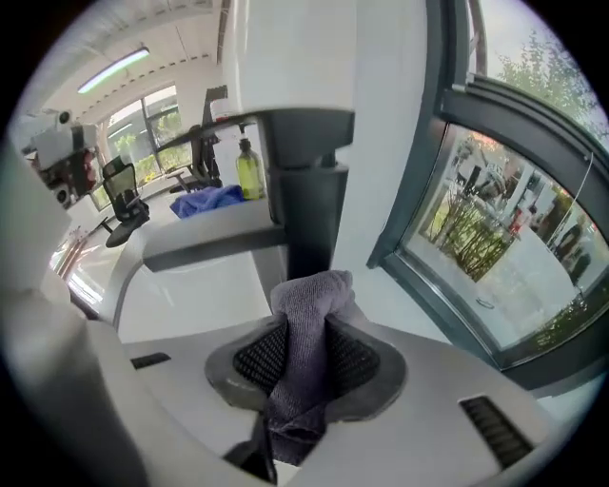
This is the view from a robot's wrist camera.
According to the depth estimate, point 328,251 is 10.9cm from the camera.
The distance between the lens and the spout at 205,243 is 7.9cm.
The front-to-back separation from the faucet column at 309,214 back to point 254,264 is 14.1cm.
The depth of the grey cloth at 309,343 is 9.1cm.
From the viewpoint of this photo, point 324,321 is 9.8cm away.
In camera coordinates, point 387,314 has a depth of 47.1cm.
